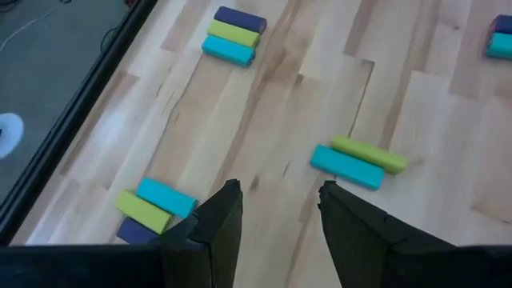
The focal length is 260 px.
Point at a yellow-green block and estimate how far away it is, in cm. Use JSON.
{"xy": [362, 150], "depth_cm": 27.4}
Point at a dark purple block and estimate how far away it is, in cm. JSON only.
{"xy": [228, 15], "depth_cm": 37.5}
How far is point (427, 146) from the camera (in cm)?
28.3
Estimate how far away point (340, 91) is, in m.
0.322
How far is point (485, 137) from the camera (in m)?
0.276
